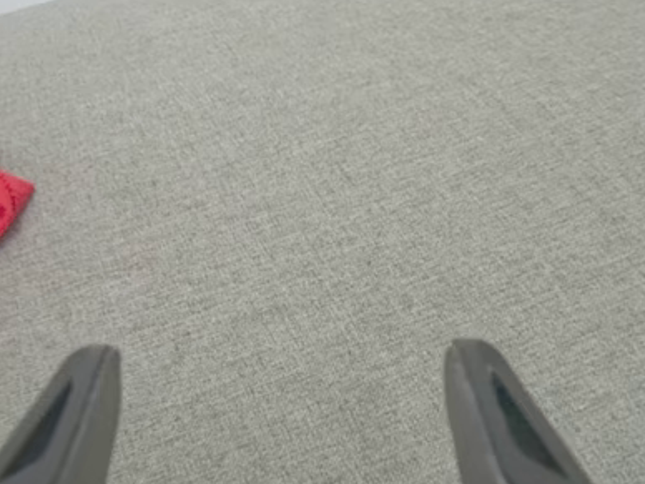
Question: Depth estimate for point 559,108, please. In centimeters, please.
Answer: 27.7 cm

Question: Where along the depth axis is point 516,0, counting from the camera, in centimeters?
Answer: 35.3 cm

Question: Distance of point 82,235 from camera < 30 cm? (yes/no)
Answer: yes

Question: Estimate the distance from the camera to point 132,17. In centimeters, please.
Answer: 40.3 cm

